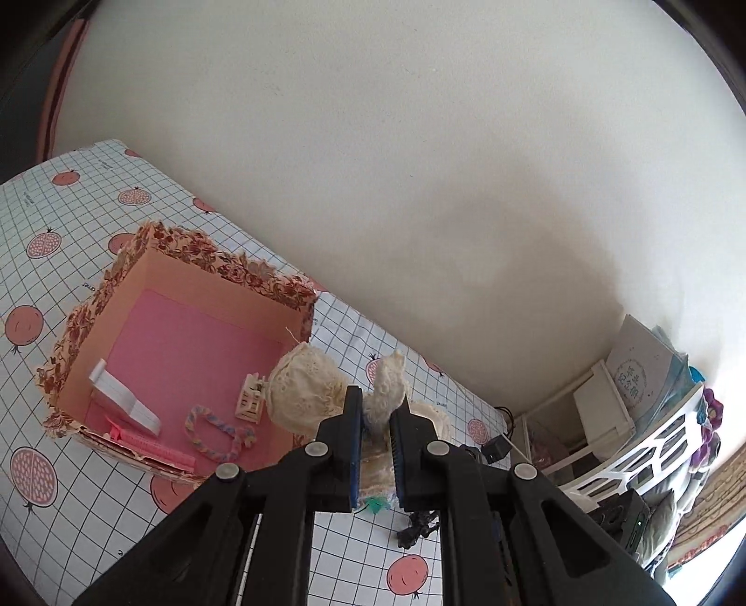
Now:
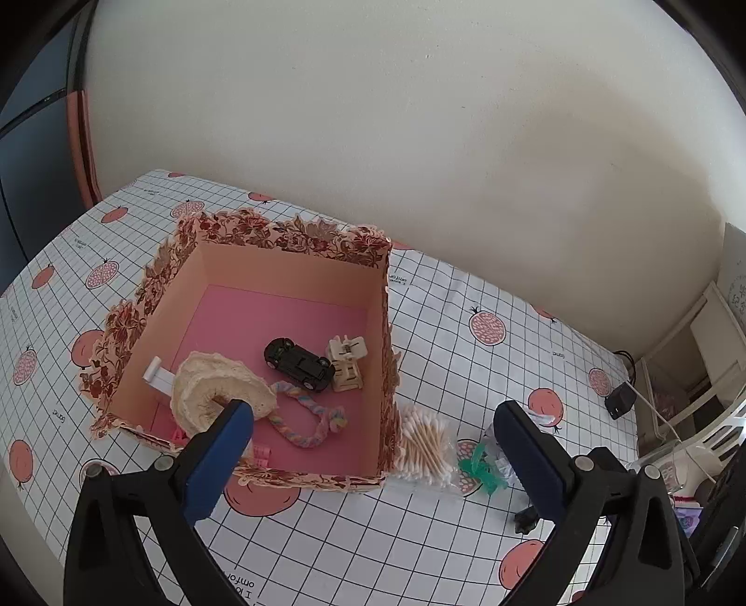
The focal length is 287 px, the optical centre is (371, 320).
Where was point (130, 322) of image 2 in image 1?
[83, 322]
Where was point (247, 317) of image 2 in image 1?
[176, 330]
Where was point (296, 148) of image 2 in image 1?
[249, 167]
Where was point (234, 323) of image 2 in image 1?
[165, 334]
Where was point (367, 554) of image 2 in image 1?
hidden
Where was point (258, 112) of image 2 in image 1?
[227, 120]
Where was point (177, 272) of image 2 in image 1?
[126, 275]
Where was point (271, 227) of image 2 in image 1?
[217, 255]
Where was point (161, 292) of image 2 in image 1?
[110, 294]
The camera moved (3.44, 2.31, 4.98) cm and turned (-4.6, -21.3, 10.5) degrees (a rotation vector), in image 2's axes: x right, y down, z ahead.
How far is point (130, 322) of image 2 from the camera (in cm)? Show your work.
Same point in image 1: (83, 322)
Lens distortion: too large to triangulate
Estimated depth ≈ 18.2 cm
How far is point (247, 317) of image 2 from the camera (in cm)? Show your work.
Same point in image 1: (176, 330)
Lens distortion: too large to triangulate
Estimated depth ≈ 33.0 cm
